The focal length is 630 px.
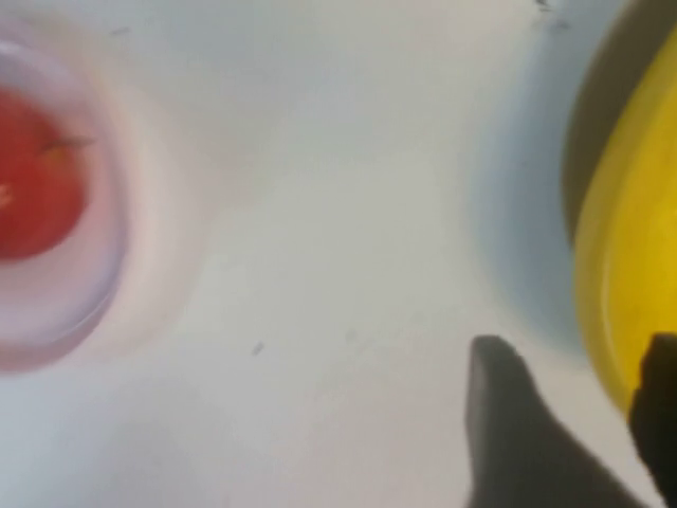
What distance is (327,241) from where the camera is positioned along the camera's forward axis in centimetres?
27.4

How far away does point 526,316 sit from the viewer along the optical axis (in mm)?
256

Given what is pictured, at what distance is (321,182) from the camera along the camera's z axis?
0.886 ft

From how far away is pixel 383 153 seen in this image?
26.1cm

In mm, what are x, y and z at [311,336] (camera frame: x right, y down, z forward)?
(-8, 33, 283)

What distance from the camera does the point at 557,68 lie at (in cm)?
23.6

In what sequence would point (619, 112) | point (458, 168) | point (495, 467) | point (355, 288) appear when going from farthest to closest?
point (355, 288) > point (458, 168) > point (619, 112) > point (495, 467)

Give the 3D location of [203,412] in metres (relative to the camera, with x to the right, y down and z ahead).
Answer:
(-0.060, 0.072, 0.305)

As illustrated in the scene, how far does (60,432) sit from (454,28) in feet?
0.884

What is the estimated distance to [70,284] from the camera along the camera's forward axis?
1.021 feet

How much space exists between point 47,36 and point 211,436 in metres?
0.199

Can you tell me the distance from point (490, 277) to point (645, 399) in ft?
0.473

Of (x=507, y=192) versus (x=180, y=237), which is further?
(x=180, y=237)

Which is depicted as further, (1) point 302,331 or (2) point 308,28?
(1) point 302,331

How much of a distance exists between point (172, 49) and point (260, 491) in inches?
8.09

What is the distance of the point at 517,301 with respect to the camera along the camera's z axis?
0.256 meters

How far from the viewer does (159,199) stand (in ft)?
0.958

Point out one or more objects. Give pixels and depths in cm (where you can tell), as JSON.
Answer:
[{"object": "apple", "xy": [32, 180], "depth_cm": 29.4}, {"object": "pink plate", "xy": [63, 307], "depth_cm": 31.5}, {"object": "banana", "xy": [624, 233]}]
